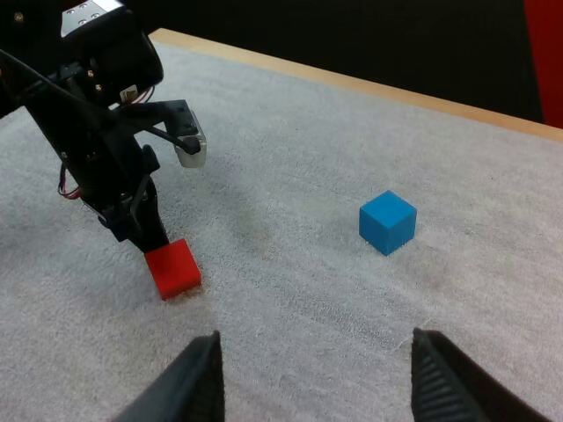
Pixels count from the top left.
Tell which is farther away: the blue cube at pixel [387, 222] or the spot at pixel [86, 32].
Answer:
Looks like the blue cube at pixel [387, 222].
